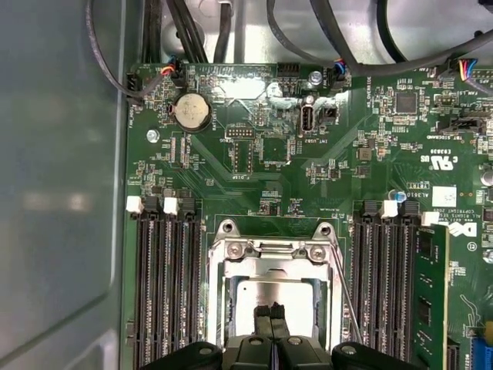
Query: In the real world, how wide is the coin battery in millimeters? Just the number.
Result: 23
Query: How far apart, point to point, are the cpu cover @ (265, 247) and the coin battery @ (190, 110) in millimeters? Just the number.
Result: 88
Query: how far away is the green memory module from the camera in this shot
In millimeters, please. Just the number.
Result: 149
